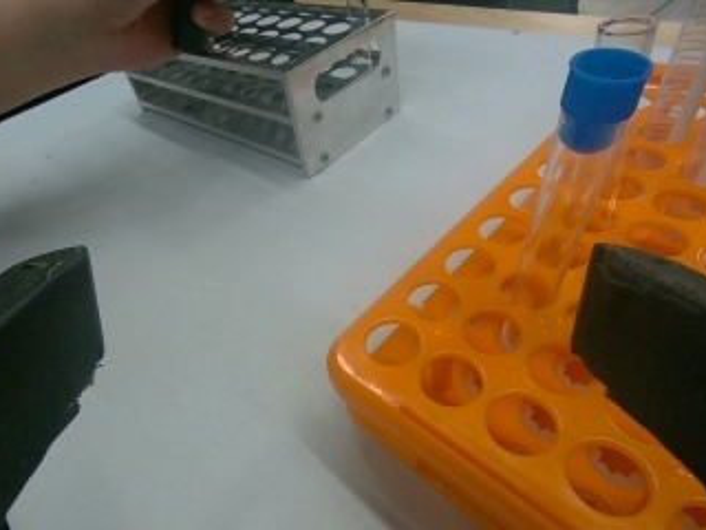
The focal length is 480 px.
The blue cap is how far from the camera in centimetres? 10.7
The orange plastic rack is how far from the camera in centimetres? 13.6
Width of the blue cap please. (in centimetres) 1.5
